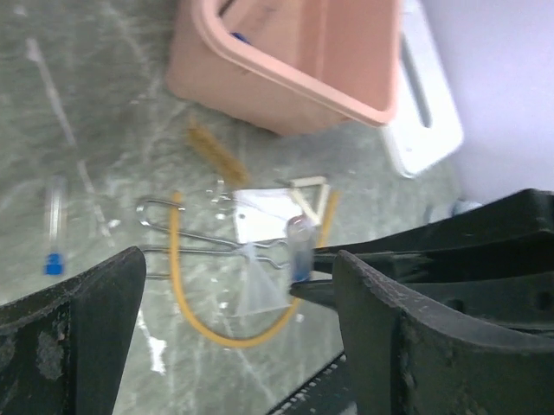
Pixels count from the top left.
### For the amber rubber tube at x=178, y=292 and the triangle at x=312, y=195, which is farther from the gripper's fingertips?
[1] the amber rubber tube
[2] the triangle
2

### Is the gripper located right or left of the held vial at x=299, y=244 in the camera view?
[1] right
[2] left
2

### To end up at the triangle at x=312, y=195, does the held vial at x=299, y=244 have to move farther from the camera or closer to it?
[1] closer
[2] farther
2

